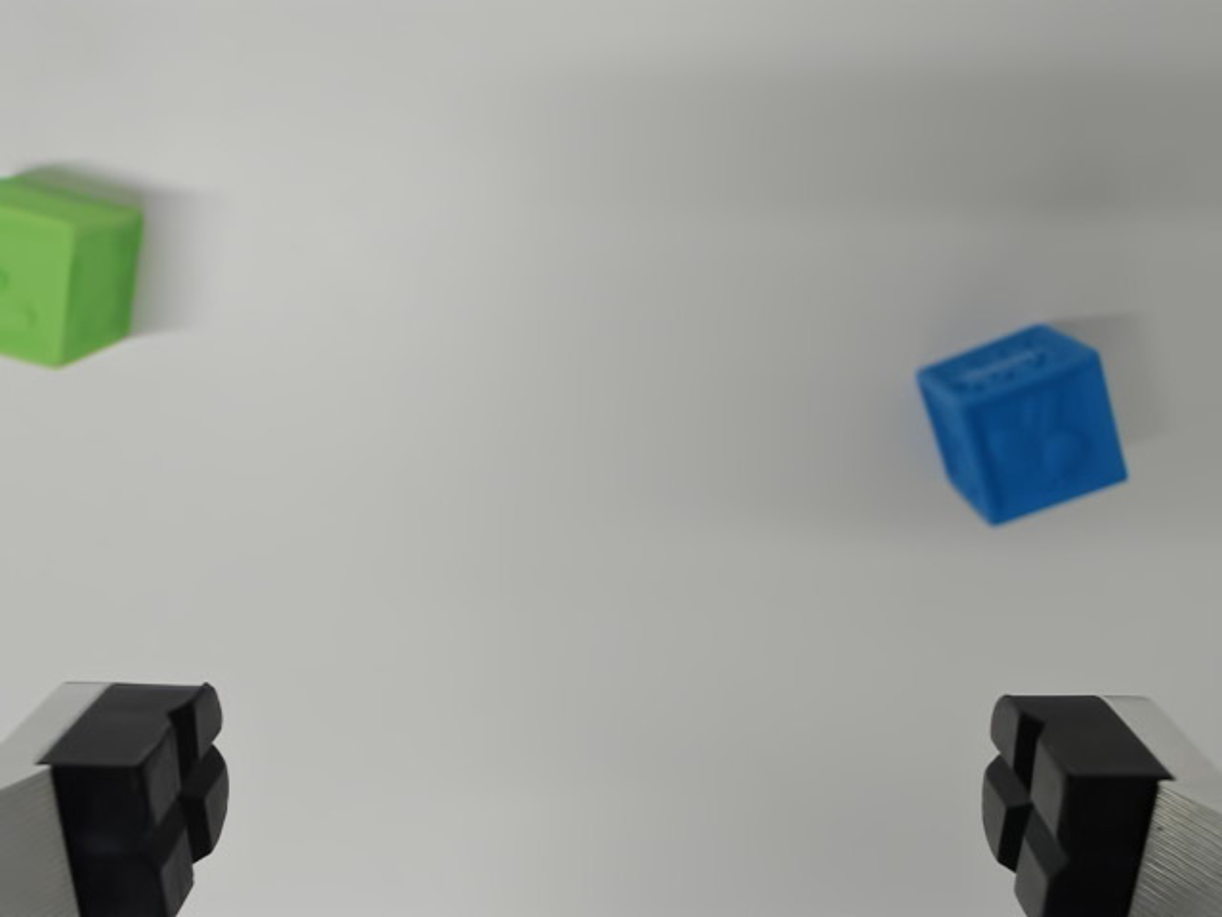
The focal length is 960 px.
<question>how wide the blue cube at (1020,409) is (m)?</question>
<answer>Roughly 0.067 metres.</answer>
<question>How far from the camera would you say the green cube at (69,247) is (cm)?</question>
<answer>Roughly 34.4 centimetres.</answer>
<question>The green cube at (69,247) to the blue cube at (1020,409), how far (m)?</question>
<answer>Roughly 0.352 metres.</answer>
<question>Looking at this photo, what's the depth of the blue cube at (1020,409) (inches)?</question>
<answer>Roughly 14.6 inches.</answer>
